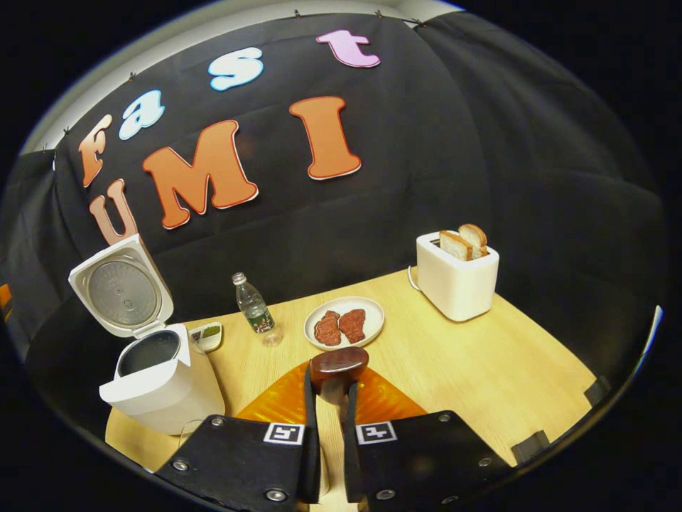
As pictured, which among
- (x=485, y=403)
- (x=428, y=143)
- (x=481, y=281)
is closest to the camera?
(x=485, y=403)

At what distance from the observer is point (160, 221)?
0.571 meters

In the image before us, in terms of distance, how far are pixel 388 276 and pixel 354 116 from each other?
0.584 meters

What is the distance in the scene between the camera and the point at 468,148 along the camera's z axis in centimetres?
61.3

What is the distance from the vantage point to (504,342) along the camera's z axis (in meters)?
0.335

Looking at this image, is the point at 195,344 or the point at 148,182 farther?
the point at 148,182

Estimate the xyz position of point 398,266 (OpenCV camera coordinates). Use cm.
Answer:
(19.9, 4.0, 76.7)

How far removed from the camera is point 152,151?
467 millimetres

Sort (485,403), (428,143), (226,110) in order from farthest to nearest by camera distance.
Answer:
(428,143) > (226,110) > (485,403)

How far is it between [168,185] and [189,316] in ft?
1.858

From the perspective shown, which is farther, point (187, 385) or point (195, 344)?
point (195, 344)

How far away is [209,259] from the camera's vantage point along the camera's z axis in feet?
2.143

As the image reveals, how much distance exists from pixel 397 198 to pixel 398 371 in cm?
54.7

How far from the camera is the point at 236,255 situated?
66.5cm

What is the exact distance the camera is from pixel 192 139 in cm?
49.4

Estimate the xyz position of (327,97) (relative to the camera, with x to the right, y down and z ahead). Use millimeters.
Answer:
(-29, -544, 523)

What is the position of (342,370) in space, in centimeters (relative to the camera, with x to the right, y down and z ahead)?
(0.1, 6.3, 9.8)

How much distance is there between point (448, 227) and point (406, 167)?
0.911 ft

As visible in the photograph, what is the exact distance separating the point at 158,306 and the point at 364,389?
1.721ft

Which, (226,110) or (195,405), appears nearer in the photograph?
(195,405)

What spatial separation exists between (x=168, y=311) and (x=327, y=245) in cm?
50.3

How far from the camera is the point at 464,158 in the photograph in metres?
0.628

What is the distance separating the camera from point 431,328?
0.450m
